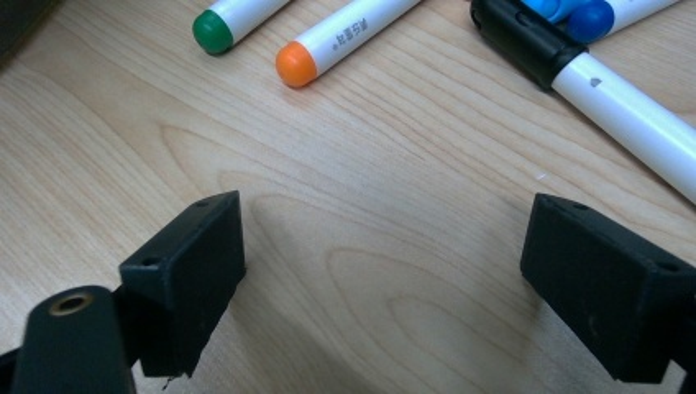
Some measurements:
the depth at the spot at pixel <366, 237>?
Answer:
Its depth is about 0.106 metres.
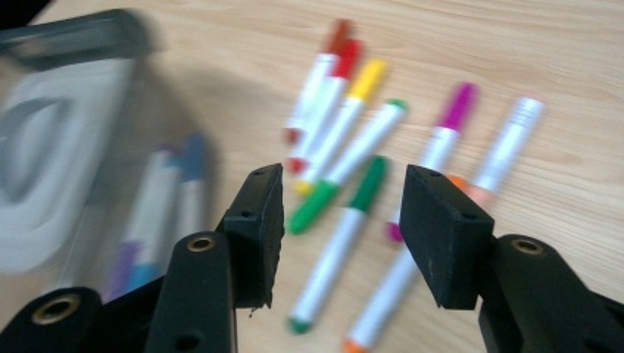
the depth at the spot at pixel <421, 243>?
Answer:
Its depth is about 0.090 metres.
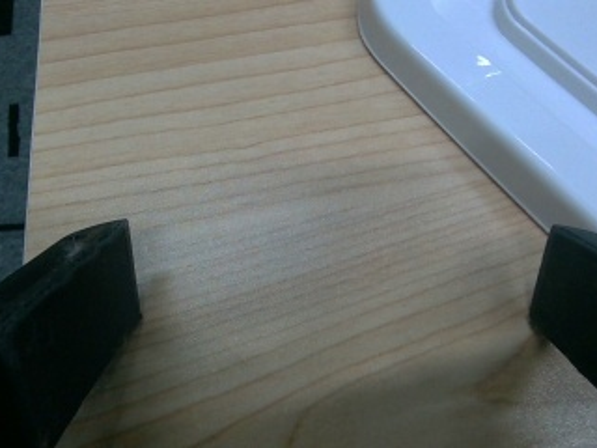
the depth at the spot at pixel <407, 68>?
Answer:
Its depth is about 0.124 metres.
